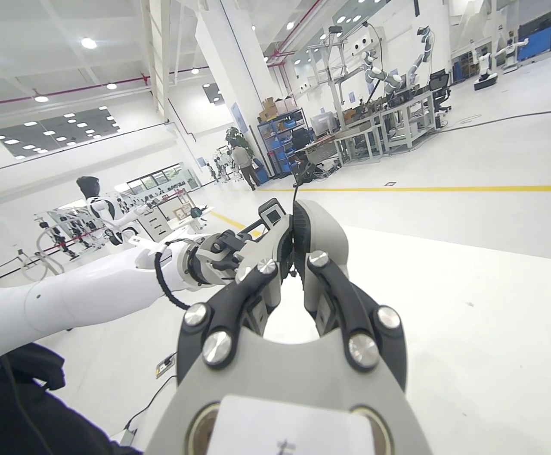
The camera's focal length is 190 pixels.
[INFO] foreground pick, point [372, 104] vs point [467, 90]: Point [372, 104].
[INFO] foreground pick, point [456, 249] vs point [117, 59]: Point [456, 249].
[INFO] foreground pick, point [471, 361] vs point [101, 99]: Point [471, 361].
[INFO] depth at point [123, 103]: 608 centimeters.
